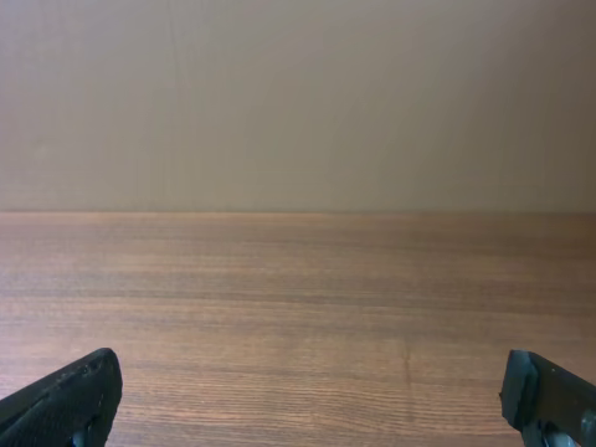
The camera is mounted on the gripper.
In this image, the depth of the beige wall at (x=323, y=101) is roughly 56.6 cm.
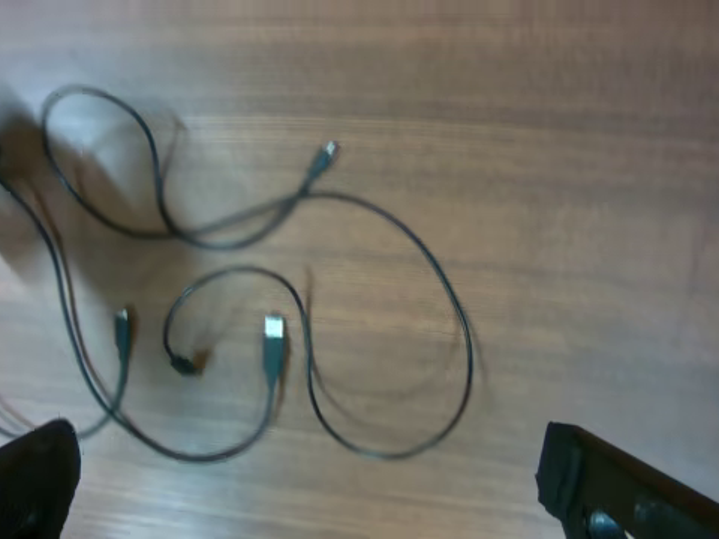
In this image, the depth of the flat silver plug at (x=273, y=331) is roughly 35.7 cm.
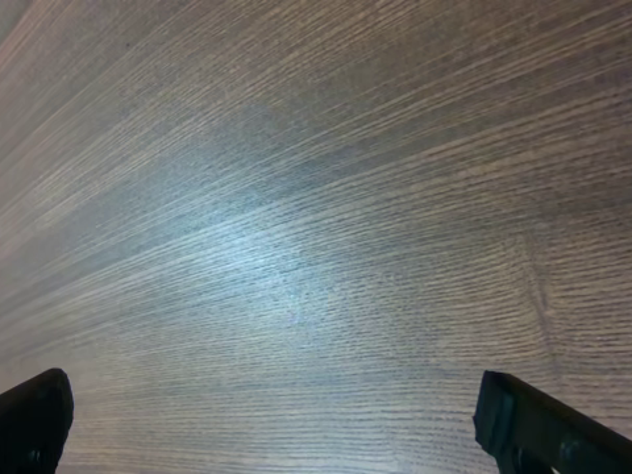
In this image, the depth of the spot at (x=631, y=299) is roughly 15.9 cm.
